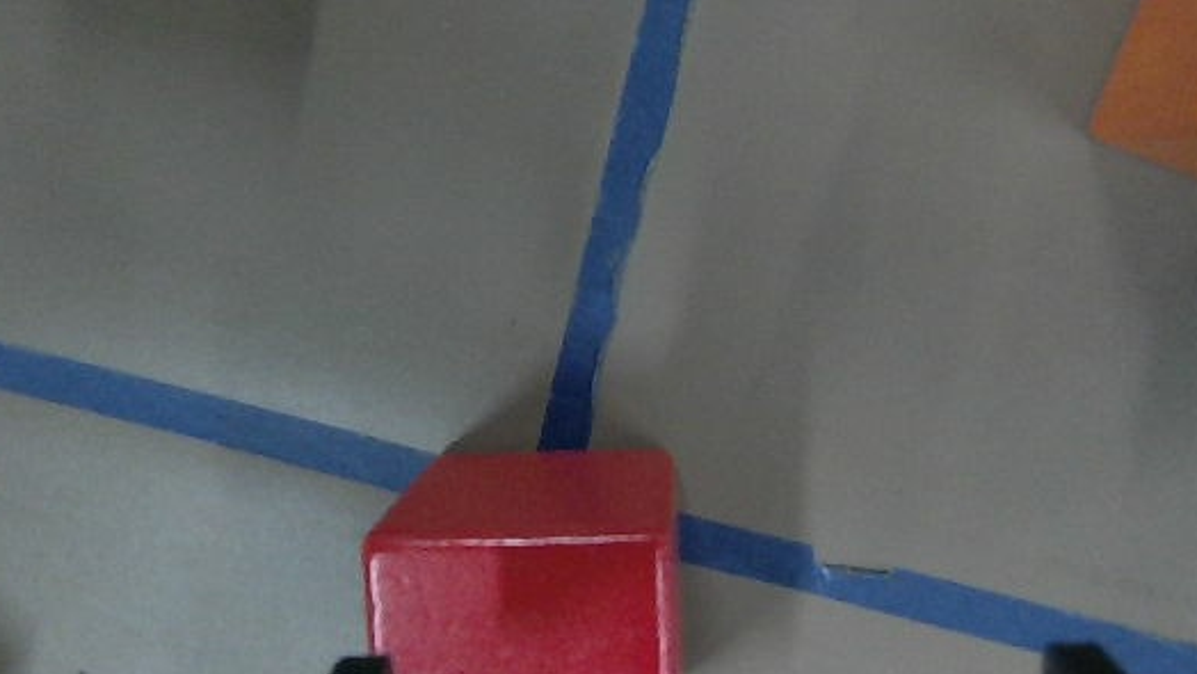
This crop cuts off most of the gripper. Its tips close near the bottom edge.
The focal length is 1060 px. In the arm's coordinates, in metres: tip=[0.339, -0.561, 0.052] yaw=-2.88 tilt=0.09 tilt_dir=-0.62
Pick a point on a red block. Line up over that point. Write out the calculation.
Red block: at (526, 659)
Where the gripper would land: (708, 563)
Gap right in the image ≈ -0.029 m
Gap up in the image ≈ 0.000 m
Image right, in the arm's axes = (cos(yaw), sin(yaw)) = (cos(-2.88), sin(-2.88)) = (-0.966, -0.259)
Image up, in the arm's axes = (-sin(yaw), cos(yaw)) = (0.259, -0.966)
Move = gap right × image right + gap up × image up = -0.029 × (-0.966, -0.259) + 0.000 × (0.259, -0.966) = (0.028, 0.008) m
New position = tip + move = (0.339, -0.561) + (0.028, 0.008) = (0.367, -0.553) m
Length of the move = √(0.028² + 0.008²) = 0.029 m
Lined up before moving (within 0.02 m)? 0.029 ≥ 0.02, so no
